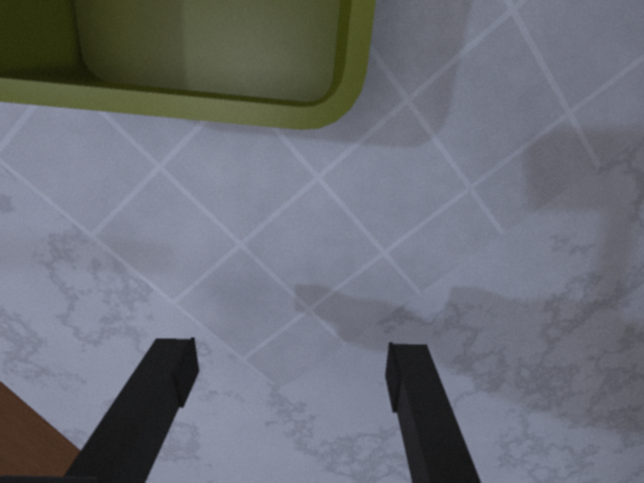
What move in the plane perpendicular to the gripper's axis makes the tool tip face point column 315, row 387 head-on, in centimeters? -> 0.6 centimetres to the right; 8.8 centimetres down.
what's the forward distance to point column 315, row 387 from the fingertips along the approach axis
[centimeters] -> 7.0 centimetres.
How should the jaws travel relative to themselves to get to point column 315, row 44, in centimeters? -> 0.8 centimetres to the right; 11.1 centimetres up; 6.9 centimetres forward.
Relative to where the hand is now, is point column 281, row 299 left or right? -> Left.
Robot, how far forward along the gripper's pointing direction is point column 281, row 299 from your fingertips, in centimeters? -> 7.0 centimetres.
